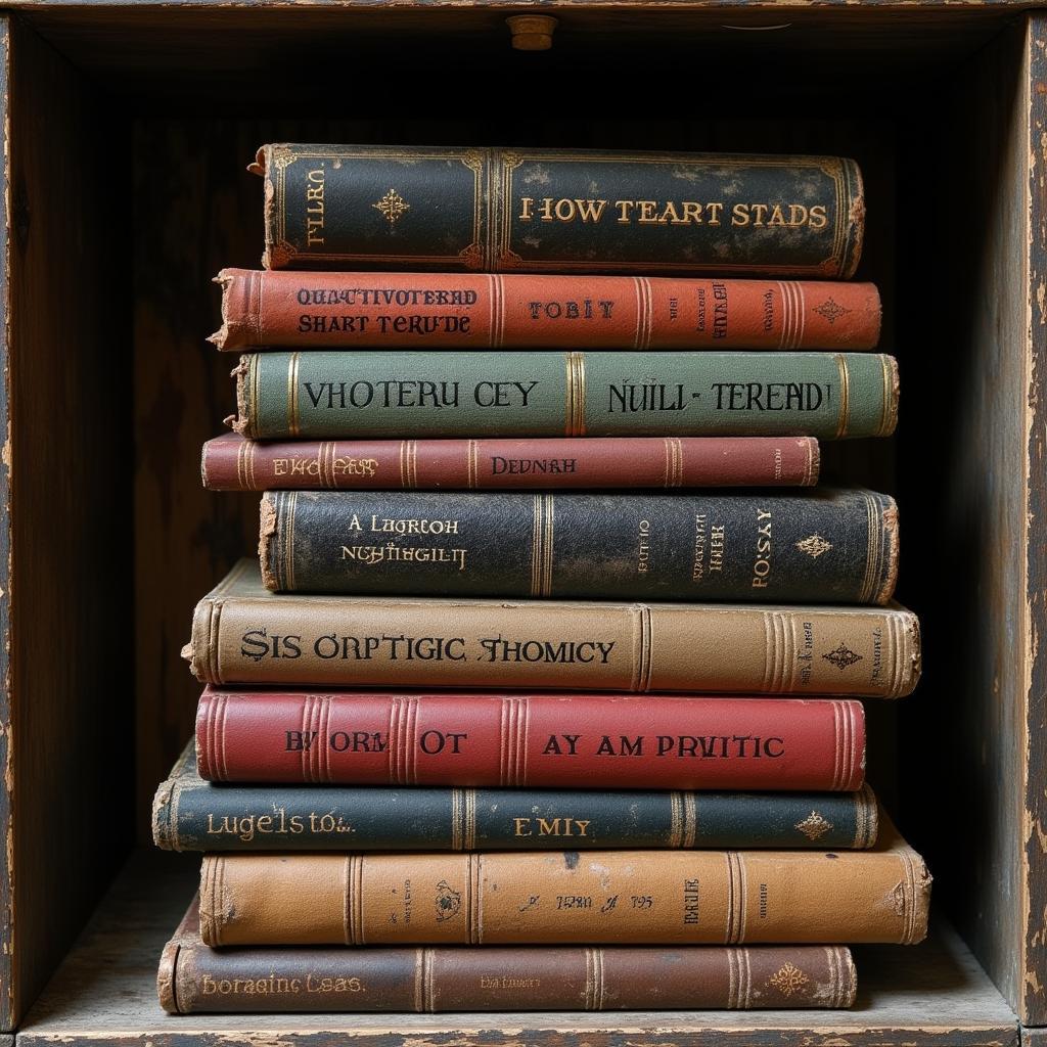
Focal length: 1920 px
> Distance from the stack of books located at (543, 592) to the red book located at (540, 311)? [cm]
8 cm
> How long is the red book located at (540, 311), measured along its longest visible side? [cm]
19 cm
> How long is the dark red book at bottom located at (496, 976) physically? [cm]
20 cm
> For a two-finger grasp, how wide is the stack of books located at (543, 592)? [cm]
25 cm
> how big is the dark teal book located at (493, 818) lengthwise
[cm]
21 cm
